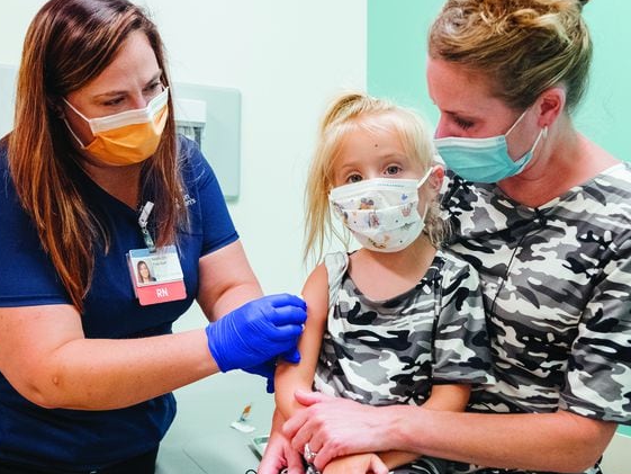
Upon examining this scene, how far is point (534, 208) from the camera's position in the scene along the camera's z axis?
1.14m

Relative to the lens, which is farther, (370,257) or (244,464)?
(244,464)

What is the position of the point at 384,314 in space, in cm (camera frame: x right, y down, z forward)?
(13, 15, 120)

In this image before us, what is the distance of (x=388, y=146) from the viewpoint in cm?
121

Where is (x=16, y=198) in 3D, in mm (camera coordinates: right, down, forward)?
(-575, -74, 1190)

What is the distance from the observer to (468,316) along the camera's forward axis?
115 cm

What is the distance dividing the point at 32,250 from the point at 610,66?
161 cm

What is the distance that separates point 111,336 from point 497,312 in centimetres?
80

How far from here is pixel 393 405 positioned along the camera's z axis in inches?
43.8

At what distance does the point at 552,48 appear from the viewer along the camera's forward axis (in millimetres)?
1012

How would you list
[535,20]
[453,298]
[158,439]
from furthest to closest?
[158,439] > [453,298] > [535,20]

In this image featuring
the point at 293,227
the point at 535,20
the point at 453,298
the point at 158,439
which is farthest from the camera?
the point at 293,227

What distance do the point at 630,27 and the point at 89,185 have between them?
1.52 metres

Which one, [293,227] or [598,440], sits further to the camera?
[293,227]

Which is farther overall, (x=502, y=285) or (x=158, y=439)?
(x=158, y=439)

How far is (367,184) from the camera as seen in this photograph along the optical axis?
1.18 meters

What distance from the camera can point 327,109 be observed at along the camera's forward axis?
1337mm

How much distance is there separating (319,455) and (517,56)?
741mm

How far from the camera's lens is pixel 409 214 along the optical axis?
3.90 ft

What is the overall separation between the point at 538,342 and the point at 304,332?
0.46m

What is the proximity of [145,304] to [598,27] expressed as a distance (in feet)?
4.97

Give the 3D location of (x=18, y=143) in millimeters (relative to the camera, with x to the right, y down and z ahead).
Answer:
(-583, -183, 1214)

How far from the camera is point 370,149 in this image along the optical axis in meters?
1.21
